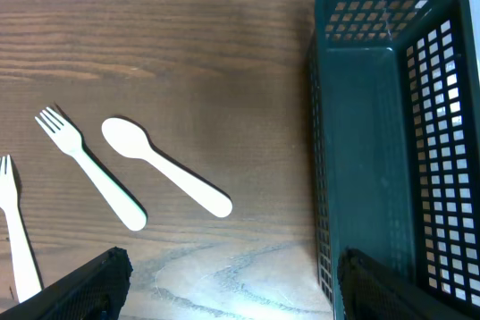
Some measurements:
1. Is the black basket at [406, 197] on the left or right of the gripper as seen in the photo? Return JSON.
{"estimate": "right"}
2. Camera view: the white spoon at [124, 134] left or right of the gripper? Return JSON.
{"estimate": "left"}
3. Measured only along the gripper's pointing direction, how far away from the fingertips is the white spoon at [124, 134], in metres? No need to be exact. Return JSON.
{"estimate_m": 0.22}
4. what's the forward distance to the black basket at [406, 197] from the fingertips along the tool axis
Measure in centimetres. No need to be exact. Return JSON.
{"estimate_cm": 19}
